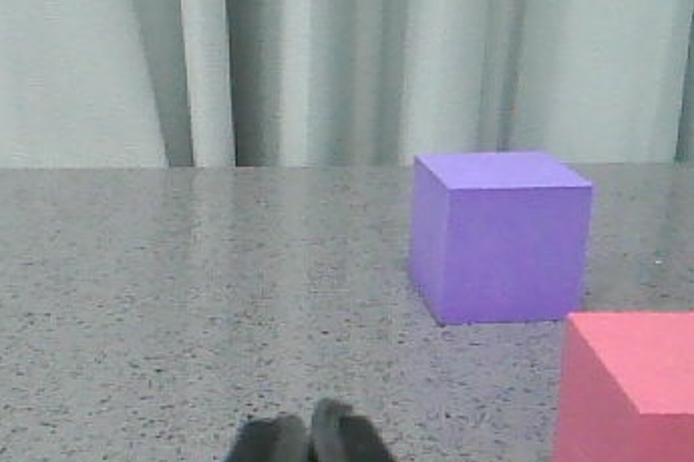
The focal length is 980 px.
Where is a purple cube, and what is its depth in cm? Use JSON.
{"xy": [499, 217], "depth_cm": 39.9}
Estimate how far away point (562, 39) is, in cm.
67.2
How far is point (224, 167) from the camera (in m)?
0.664
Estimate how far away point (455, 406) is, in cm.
34.6
